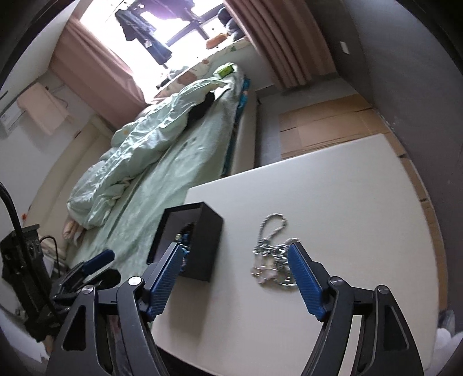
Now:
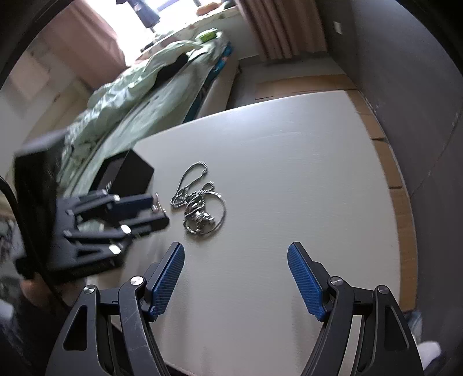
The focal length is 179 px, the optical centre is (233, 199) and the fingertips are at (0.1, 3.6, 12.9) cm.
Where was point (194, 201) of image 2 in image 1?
[283, 254]
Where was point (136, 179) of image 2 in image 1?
[210, 231]
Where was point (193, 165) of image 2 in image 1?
[270, 216]
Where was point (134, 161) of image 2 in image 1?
[207, 213]
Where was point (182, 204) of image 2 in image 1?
[268, 254]
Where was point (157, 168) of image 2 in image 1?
[226, 218]
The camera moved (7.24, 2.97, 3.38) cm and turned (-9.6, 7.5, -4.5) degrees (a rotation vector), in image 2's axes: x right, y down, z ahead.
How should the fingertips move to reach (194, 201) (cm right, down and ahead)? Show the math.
In image 1: (283, 254)
Lens distortion: small
With the camera's turn undone = (283, 254) rotated by (9.6, -7.5, 4.5) degrees = (254, 224)
Shift in x = 254 - 194 = 60 px
Pixels from centre = 254 - 233 = 21 px
Depth = (focal length * move right - pixels from centre * move ahead) / shift = (179 * 7.24 - 21 * 3.38) / 60 = (1295.96 - 70.98) / 60 = 1224.98 / 60 = 20.4 cm
Right of the camera = (x - centre x) * depth / focal length = (194 - 233) * 20.4 / 179 = -4.4 cm
Down from the camera = (y - centre y) * depth / focal length = (201 - 199) * 20.4 / 179 = 0.2 cm
From the fingertips = (right, down, depth) - fingertips = (-4.4, 0.2, 20.4) - (0.1, 3.6, 12.9) = (-4.5, -3.4, 7.5) cm
Between the fingers? no
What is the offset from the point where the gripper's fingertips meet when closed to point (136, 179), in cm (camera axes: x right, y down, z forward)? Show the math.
In image 1: (210, 231)
Lens distortion: too large to triangulate
Estimated depth ≈ 24.0 cm
Right of the camera ≈ -14.7 cm
Down from the camera ≈ -3.0 cm
From the fingertips = (right, down, depth) - fingertips = (-14.7, -3.0, 24.0) - (0.1, 3.6, 12.9) = (-14.8, -6.6, 11.1) cm
Between the fingers? no
